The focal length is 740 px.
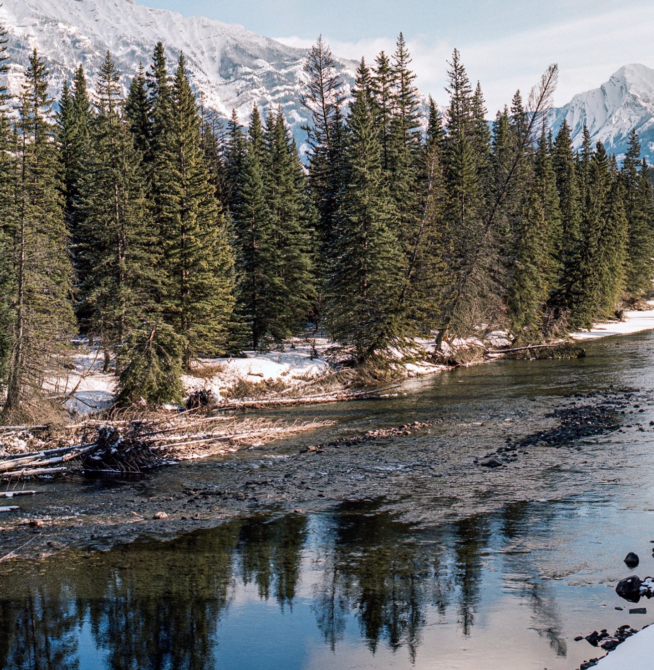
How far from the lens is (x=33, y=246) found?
104 feet

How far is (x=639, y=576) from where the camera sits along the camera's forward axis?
46.7 ft

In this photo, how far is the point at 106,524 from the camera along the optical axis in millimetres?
19766

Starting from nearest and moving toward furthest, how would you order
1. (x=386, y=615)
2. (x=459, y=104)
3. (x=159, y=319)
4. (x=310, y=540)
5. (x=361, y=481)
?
(x=386, y=615), (x=310, y=540), (x=361, y=481), (x=159, y=319), (x=459, y=104)

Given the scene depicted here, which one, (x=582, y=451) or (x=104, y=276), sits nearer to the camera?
(x=582, y=451)

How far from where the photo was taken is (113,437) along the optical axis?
84.8ft

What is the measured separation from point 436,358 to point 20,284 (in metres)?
27.3

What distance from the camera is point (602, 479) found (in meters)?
21.1

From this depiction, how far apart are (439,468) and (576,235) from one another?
4834 cm

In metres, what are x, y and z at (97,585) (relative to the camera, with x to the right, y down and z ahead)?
(-4.78, 5.22, 15.89)

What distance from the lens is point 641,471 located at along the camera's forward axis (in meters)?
21.6

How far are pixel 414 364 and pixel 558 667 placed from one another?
3603cm

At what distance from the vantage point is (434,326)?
49956 mm

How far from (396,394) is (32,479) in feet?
63.3

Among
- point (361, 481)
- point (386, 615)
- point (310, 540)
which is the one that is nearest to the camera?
point (386, 615)

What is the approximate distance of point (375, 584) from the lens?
49.7 ft

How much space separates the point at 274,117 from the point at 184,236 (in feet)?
91.2

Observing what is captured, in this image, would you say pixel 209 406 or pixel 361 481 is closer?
pixel 361 481

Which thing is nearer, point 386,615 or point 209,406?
point 386,615

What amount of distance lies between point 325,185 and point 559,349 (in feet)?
74.7

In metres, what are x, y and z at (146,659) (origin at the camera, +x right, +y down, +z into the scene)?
(-3.06, 5.51, 12.95)

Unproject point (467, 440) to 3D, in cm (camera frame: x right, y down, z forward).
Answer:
(513, 384, 2675)

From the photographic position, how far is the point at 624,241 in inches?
2918
